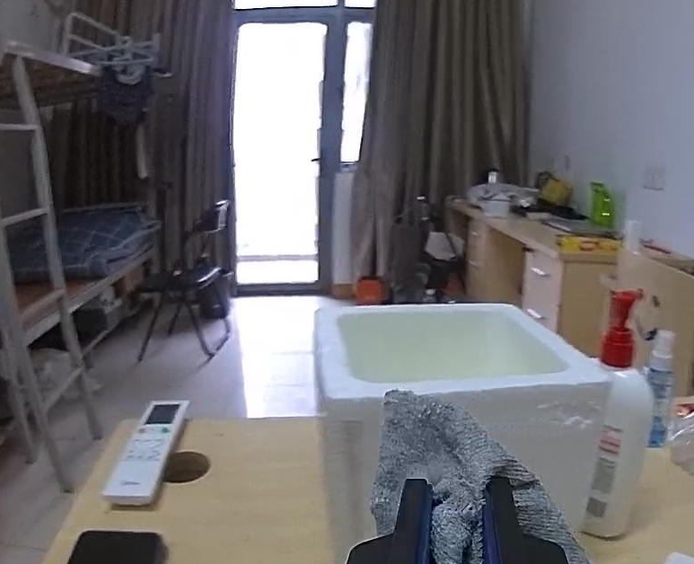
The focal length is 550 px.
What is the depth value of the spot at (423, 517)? 0.102 m.
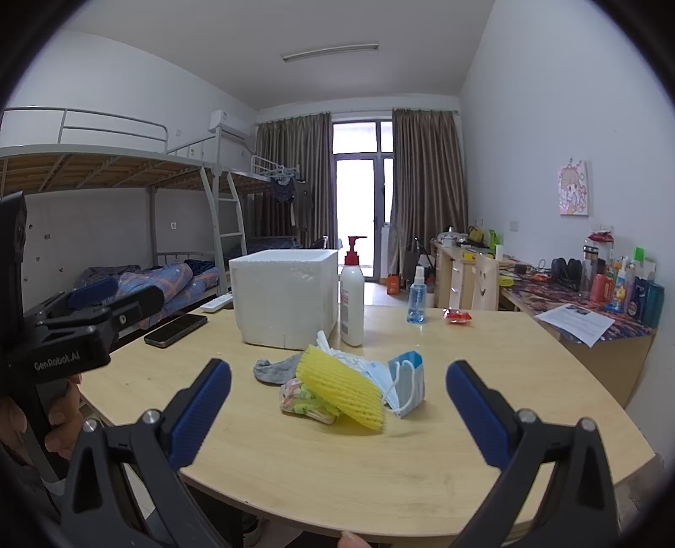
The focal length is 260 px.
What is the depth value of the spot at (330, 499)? 0.170 m.
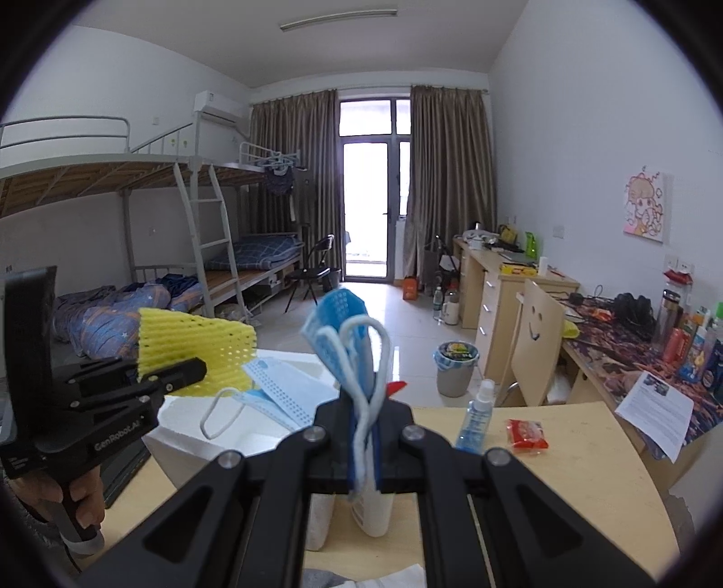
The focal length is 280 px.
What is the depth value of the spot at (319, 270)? 2.873 m.
